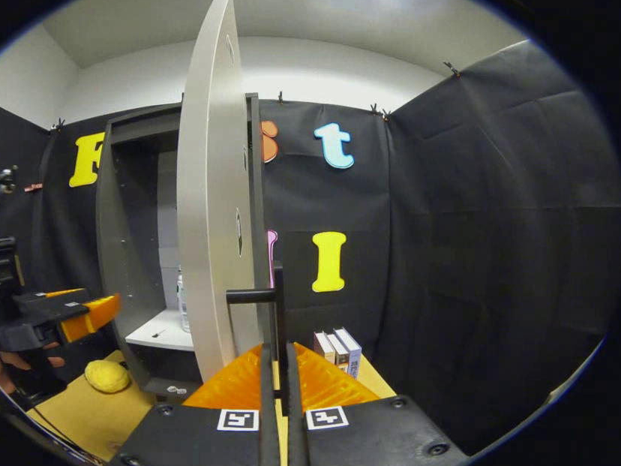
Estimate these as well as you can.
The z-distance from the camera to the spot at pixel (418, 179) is 23.9 inches.
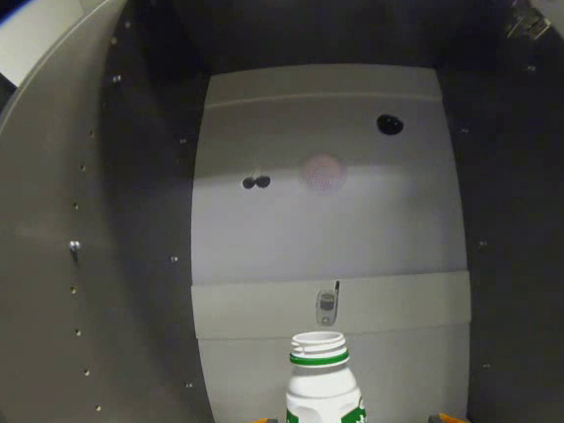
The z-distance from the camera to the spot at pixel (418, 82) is 17.1 inches.
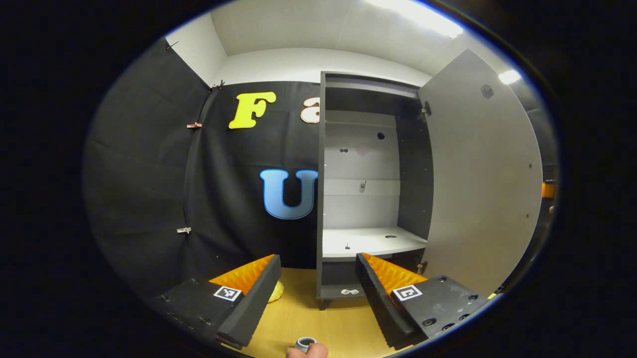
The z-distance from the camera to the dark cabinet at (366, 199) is 26.3 inches.
